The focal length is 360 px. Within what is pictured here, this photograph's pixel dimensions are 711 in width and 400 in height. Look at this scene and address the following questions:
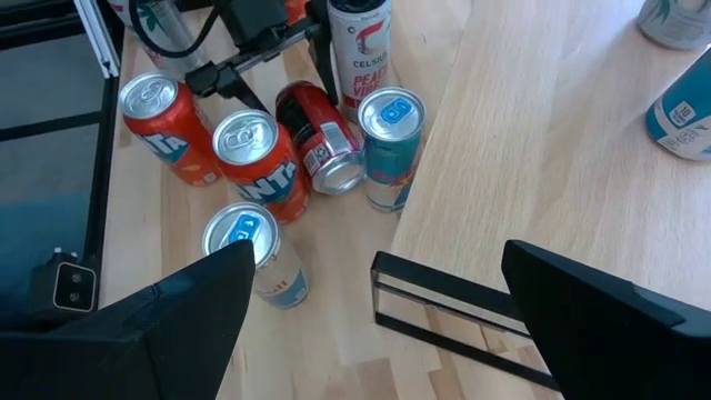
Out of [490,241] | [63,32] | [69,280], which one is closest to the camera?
[490,241]

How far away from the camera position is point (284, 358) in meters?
0.329

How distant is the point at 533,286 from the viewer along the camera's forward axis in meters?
0.092

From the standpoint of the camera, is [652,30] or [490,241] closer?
[490,241]

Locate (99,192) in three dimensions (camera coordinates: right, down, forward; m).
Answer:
(-0.300, -0.005, 0.422)

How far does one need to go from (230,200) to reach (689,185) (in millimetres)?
394

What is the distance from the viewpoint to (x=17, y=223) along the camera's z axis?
0.424m

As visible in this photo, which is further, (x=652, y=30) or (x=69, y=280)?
(x=69, y=280)

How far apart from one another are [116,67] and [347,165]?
0.393 meters

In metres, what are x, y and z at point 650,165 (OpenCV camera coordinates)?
(0.191, -0.020, 0.230)

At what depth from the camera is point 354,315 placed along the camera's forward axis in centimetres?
34.3

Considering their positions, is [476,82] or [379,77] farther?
[379,77]

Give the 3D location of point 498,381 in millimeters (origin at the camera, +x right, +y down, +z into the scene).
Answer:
(124, 159, 308)

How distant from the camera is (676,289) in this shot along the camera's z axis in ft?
0.644

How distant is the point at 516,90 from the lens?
26.5 centimetres

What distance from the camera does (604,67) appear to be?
26.8cm

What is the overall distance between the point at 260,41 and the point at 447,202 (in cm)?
24.1

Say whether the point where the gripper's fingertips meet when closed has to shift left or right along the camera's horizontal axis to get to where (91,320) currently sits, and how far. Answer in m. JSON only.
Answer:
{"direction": "left", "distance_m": 0.055}

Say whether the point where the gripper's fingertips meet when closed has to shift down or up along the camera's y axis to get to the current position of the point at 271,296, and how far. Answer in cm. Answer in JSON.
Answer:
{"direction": "down", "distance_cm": 6.1}

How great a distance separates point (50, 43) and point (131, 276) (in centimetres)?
45.0

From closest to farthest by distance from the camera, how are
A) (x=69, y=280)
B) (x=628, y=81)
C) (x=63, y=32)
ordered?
(x=628, y=81), (x=69, y=280), (x=63, y=32)

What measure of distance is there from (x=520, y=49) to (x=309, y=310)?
292 mm

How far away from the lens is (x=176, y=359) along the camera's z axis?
6.7 centimetres

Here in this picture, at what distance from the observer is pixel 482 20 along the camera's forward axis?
29.9cm

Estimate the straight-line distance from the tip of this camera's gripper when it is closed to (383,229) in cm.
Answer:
27.0

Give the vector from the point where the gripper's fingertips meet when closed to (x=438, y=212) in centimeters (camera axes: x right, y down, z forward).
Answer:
(4.2, -0.9, 11.7)
